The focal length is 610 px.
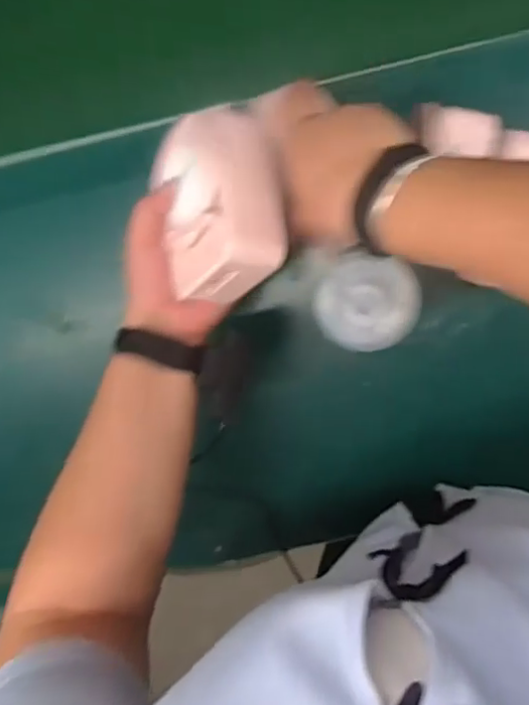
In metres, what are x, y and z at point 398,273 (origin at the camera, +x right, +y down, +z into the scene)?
(0.099, -0.059, 0.432)

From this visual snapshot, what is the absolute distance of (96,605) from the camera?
432 mm

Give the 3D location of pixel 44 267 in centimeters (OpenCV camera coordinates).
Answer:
(-41.8, -17.4, 127.2)

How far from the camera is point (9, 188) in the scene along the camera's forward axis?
1.138 m

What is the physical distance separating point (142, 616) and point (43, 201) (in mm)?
936

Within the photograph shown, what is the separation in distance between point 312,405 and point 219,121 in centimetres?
29.5

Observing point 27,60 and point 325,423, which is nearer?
point 325,423

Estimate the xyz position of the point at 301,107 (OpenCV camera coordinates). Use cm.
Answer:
(2.9, -18.2, 43.7)

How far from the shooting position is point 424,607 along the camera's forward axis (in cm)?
28.5

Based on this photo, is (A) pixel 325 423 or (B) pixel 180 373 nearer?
(B) pixel 180 373

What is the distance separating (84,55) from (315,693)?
1086 mm

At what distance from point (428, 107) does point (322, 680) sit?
1.318 feet

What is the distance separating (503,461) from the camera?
58.5 centimetres

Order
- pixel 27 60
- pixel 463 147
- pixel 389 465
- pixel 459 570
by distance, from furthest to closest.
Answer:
pixel 27 60
pixel 389 465
pixel 463 147
pixel 459 570

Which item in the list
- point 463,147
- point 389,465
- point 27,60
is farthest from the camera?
point 27,60

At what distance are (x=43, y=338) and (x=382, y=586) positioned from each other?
110.0 centimetres

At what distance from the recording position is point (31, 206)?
3.888 ft

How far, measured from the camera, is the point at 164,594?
0.656 meters

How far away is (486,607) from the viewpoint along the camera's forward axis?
0.270 m

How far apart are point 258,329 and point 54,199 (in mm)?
778

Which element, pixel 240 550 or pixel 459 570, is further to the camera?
pixel 240 550

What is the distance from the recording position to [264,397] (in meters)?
0.624

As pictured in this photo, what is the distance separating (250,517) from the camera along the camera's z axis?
65.4 centimetres
